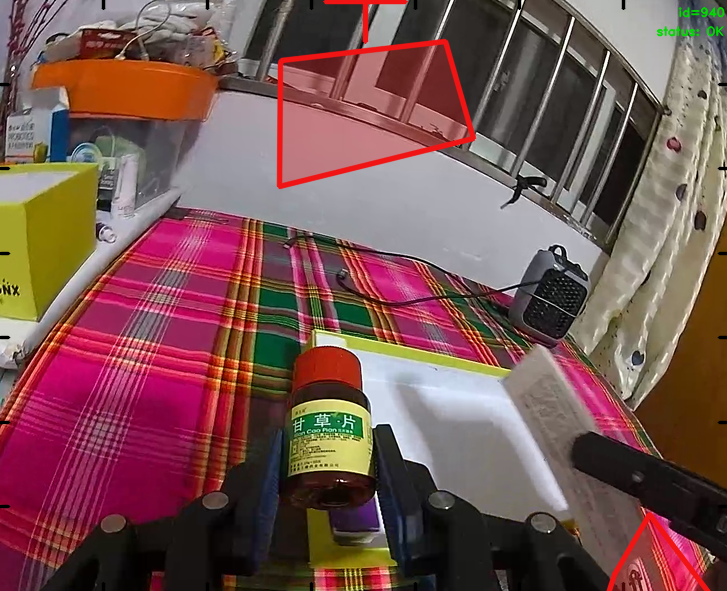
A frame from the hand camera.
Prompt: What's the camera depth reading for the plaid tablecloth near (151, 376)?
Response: 18.5 centimetres

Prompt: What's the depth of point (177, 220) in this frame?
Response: 41.6 centimetres

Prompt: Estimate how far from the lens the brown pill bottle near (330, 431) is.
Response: 10.0 centimetres

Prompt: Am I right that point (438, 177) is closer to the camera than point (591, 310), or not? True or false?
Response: true

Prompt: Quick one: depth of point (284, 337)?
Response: 27.1 centimetres

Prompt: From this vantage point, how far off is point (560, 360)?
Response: 48.2 centimetres

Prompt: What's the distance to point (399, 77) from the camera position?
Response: 62.4 centimetres

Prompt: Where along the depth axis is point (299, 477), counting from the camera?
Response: 9.0 centimetres

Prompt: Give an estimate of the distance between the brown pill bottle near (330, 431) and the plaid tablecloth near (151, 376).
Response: 15.1 centimetres

